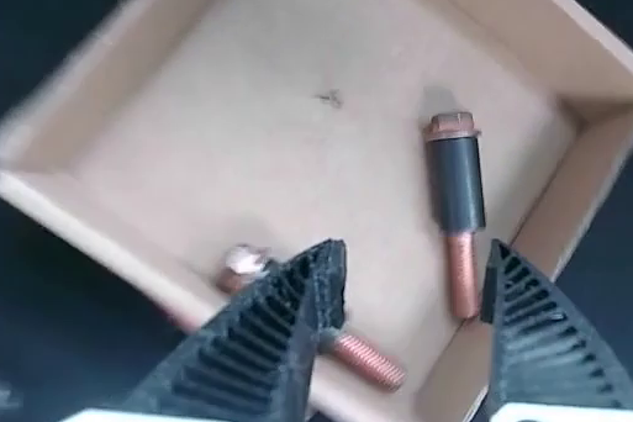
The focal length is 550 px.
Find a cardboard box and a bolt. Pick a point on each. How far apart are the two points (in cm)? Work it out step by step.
Cardboard box: pixel (251, 103), depth ≈ 21.1 cm
Bolt: pixel (450, 133), depth ≈ 21.5 cm
Offset across the image ≈ 7.7 cm
Depth offset = 21.5 - 21.1 = 0.4 cm
Distance = sqrt(offset across the image^2 + depth offset^2) = sqrt(7.7^2 + 0.4^2) = 7.7 cm
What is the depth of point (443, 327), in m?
0.222
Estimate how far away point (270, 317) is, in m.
0.104
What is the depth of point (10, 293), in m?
0.186
